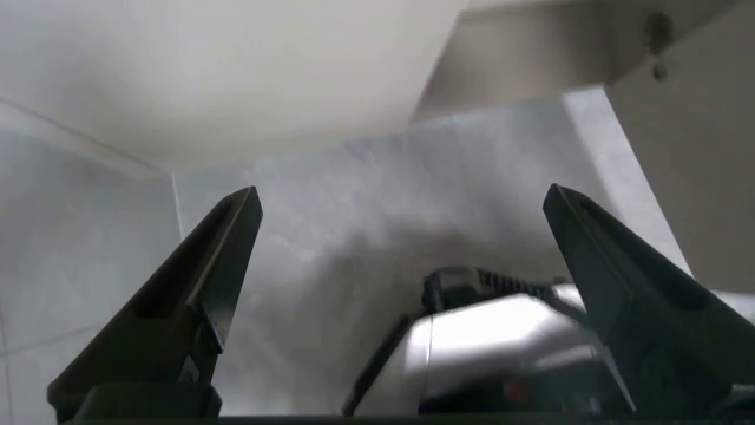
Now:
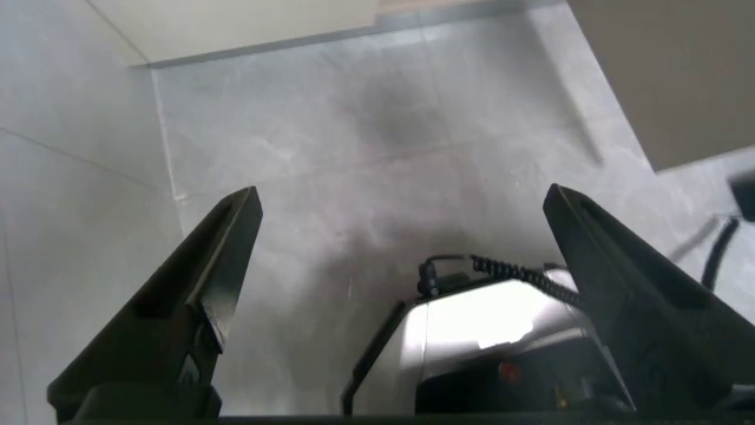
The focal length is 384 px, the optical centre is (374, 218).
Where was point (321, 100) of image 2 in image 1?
[344, 195]
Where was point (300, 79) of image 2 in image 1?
[322, 172]
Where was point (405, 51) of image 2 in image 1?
[434, 140]
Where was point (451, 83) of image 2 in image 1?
[482, 175]
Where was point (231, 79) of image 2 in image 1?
[249, 174]
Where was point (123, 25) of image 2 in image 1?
[136, 152]
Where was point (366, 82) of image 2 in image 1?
[392, 174]
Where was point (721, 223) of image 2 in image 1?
out of view
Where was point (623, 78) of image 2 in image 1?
[673, 191]
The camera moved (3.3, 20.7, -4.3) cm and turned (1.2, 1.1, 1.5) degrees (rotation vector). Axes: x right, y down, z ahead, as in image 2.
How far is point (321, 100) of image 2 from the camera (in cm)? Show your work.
Same point in image 1: (344, 195)
Lens distortion: small
Without the rotation = (344, 195) rotated by (-1.2, -1.1, -1.5) degrees = (336, 204)
Shift in y = 204 - 100 = 104 px
Pixels from centre = 204 - 218 = -14 px
Depth = (focal length · move down - pixels from centre · move ahead) / shift = (384 · 20.7 - (-14) · (-4.3)) / 104 = (7948.8 - 60.2) / 104 = 7888.6 / 104 = 75.9 cm
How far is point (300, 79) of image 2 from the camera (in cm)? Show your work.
Same point in image 1: (322, 172)
Lens distortion: small
Without the rotation = (322, 172) rotated by (-1.2, -1.1, -1.5) degrees = (314, 181)
Shift in y = 181 - 79 = 102 px
Pixels from centre = 181 - 218 = -37 px
Depth = (focal length · move down - pixels from centre · move ahead) / shift = (384 · 20.7 - (-37) · (-4.3)) / 102 = (7948.8 - 159.1) / 102 = 7789.7 / 102 = 76.4 cm
